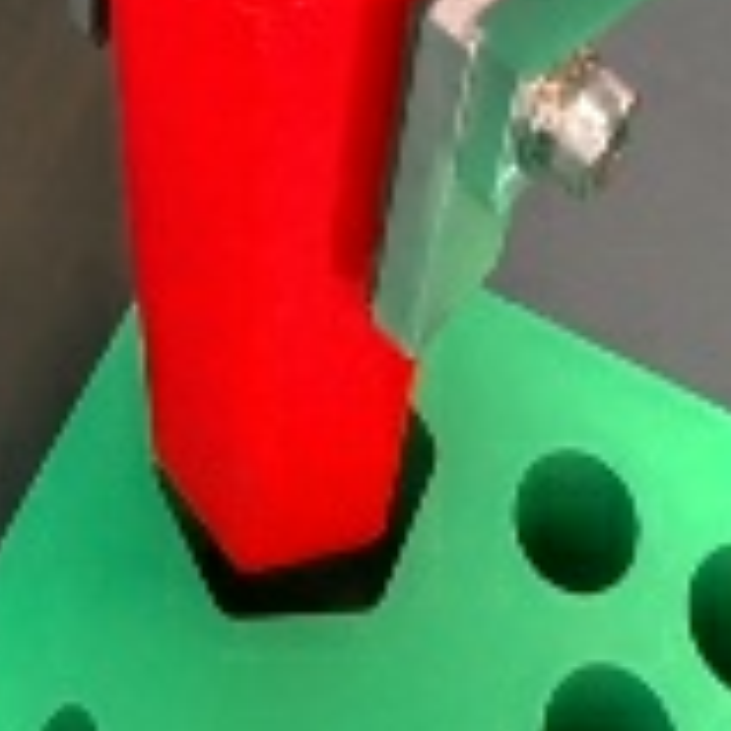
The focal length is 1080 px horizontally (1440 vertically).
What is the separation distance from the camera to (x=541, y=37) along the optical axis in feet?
0.36

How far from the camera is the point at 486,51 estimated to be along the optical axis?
4.48 inches

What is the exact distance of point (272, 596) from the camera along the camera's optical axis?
0.798 ft

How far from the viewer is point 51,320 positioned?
255 millimetres

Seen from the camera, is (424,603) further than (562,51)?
Yes

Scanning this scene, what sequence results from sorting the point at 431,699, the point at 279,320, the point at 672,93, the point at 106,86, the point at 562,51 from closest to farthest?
the point at 562,51 < the point at 279,320 < the point at 431,699 < the point at 106,86 < the point at 672,93

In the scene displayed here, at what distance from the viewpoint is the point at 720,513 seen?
0.21 m

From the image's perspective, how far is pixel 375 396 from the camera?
17.0cm

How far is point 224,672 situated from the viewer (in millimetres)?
190

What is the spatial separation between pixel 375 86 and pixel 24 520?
10.9 centimetres

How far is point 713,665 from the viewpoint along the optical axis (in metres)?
0.23

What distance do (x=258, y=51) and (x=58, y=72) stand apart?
15.6 centimetres

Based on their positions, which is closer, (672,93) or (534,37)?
(534,37)

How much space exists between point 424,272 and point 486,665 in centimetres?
7.4

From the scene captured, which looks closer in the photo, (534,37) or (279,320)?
(534,37)

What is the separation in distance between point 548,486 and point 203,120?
4.27 inches

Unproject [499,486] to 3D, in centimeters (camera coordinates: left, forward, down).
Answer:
(-2.4, 20.7, 1.7)

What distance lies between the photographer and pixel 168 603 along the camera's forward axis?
19.5 cm

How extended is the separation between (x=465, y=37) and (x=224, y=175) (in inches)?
1.41

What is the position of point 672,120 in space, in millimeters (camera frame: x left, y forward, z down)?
(-83, 311, -51)

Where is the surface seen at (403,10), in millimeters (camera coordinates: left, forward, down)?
(-4, 123, -30)

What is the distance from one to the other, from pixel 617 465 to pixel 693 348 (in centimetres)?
8.0

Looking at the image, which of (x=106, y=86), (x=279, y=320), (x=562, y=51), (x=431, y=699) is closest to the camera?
(x=562, y=51)
